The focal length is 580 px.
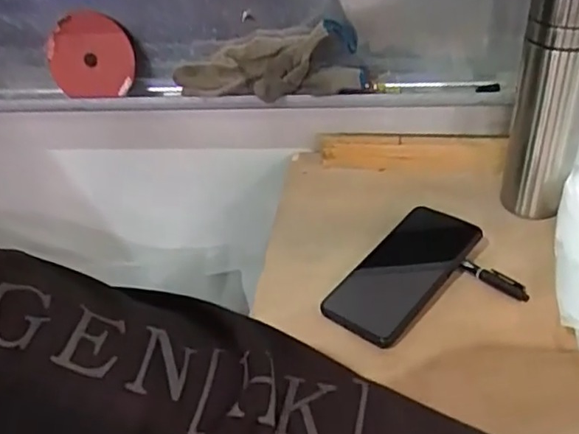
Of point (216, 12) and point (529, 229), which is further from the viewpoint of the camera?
point (216, 12)

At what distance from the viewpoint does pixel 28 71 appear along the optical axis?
0.722 metres

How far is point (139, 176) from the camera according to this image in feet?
2.585

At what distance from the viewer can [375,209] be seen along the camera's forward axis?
0.608 metres

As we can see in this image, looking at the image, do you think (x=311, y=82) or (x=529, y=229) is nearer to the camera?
(x=529, y=229)

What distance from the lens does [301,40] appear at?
62.6 cm

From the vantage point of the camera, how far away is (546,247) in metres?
0.527

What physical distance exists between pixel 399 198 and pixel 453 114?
11.8 cm

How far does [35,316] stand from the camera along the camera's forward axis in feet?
0.601

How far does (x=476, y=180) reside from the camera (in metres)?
0.647

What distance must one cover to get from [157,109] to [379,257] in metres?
0.345

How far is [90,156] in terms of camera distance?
0.794 metres

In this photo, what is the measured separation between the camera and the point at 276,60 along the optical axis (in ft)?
2.113

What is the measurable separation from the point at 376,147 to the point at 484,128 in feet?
0.437

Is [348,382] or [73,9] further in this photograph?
[73,9]

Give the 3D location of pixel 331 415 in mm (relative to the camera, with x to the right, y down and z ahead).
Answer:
(14, 66, 192)

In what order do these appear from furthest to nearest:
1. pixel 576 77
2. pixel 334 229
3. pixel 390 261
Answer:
pixel 390 261, pixel 334 229, pixel 576 77

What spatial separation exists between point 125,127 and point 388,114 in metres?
0.328

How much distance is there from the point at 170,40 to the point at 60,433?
0.588 m

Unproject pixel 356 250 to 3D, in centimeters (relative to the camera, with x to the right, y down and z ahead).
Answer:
(6.5, 3.2, 56.2)

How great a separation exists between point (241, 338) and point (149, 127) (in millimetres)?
557

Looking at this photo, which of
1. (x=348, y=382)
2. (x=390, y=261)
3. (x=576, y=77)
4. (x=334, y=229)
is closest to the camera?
(x=348, y=382)

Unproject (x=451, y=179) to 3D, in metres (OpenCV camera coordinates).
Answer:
(0.185, -0.043, 0.658)
